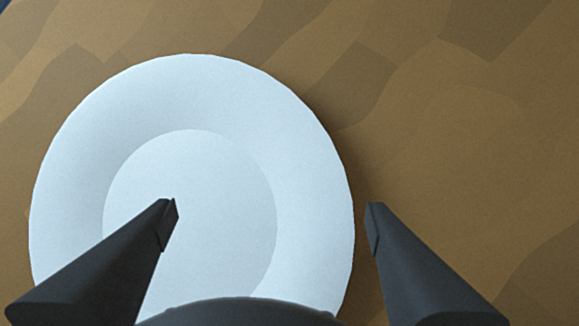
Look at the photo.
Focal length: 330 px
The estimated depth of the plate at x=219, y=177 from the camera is 204 millimeters.
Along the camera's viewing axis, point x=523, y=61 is 180 millimeters out.
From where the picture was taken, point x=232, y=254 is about 199 millimeters away.
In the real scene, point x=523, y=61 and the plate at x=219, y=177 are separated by 186 millimeters, point to point.
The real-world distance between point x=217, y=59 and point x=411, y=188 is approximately 137 millimeters.
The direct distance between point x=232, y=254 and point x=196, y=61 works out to 120 millimeters.
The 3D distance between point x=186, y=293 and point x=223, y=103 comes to 120 millimeters.
